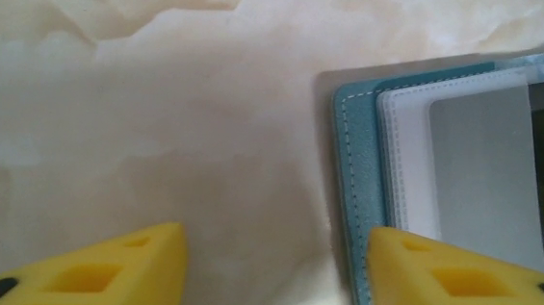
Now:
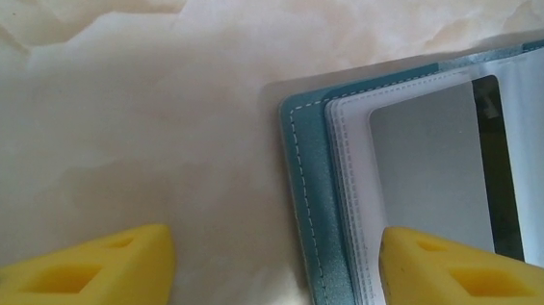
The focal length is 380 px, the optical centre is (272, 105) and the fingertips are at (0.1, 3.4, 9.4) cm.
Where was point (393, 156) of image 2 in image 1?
[445, 152]
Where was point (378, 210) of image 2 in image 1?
[429, 206]
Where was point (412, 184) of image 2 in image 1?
[462, 185]
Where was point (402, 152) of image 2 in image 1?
[453, 152]
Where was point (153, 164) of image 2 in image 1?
[206, 154]
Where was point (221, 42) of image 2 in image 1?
[274, 39]
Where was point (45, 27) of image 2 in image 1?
[111, 23]
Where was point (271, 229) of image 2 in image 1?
[316, 222]
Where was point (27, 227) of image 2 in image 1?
[89, 211]
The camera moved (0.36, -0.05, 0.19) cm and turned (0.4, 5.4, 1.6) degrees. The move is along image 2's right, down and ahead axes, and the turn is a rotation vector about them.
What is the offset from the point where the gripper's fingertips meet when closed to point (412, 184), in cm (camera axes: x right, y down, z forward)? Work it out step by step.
In image 1: (462, 185)
Lens distortion: small
Without the rotation = (462, 185) rotated by (-0.4, -5.4, -1.6) degrees = (421, 180)
Disparity in x = 421 - 412 = 9 px, too small to triangulate
Estimated depth ~ 11.6 cm
Right of the camera = (x - centre x) * depth / focal length = (412 - 272) * 11.6 / 380 = 4.3 cm
Down from the camera = (y - centre y) * depth / focal length = (184 - 105) * 11.6 / 380 = 2.4 cm
From the fingertips = (right, down, depth) - fingertips = (4.3, 2.4, 11.6) - (0.1, 3.4, 9.4) = (4.2, -1.0, 2.2) cm
Is that point where the fingertips would close? no
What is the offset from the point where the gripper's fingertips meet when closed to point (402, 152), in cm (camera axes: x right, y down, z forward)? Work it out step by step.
In image 1: (453, 152)
Lens distortion: small
Without the rotation = (453, 152) rotated by (-0.4, -5.4, -1.6) degrees = (412, 148)
Disparity in x = 412 - 402 = 10 px
Pixels from centre = 412 - 272 = 140 px
Depth = (focal length * move right - pixels from centre * move ahead) / disparity = (380 * 0.36 - 140 * 0.19) / 10 = (136.8 - 26.6) / 10 = 110.2 / 10 = 11.0 cm
Right of the camera = (x - centre x) * depth / focal length = (402 - 272) * 11.0 / 380 = 3.8 cm
Down from the camera = (y - centre y) * depth / focal length = (152 - 105) * 11.0 / 380 = 1.4 cm
From the fingertips = (right, down, depth) - fingertips = (3.8, 1.4, 11.0) - (0.1, 3.4, 9.4) = (3.7, -2.0, 1.6) cm
Is that point where the fingertips would close? no
